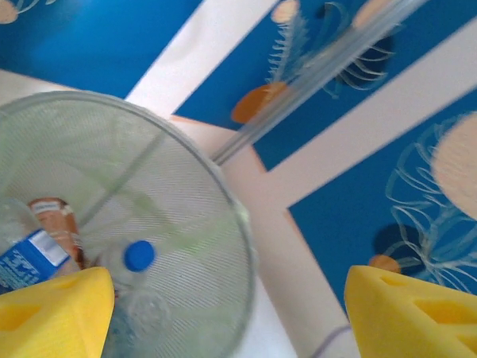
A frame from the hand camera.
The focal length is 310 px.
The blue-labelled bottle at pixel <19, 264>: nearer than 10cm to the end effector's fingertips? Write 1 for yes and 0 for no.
0

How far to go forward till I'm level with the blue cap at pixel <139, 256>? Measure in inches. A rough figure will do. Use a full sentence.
Along the tool axis, the blue cap at pixel <139, 256> sits beyond the tool tip by 7in.

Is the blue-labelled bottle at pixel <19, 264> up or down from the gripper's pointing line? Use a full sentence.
In the gripper frame, pointing straight at the blue-labelled bottle at pixel <19, 264> requires the gripper to move down.

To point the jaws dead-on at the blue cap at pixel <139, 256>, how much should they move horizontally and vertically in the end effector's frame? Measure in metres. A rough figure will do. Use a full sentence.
In the gripper frame, pointing the fingers straight at the blue cap at pixel <139, 256> calls for a shift of 0.09m to the left and 0.15m down.

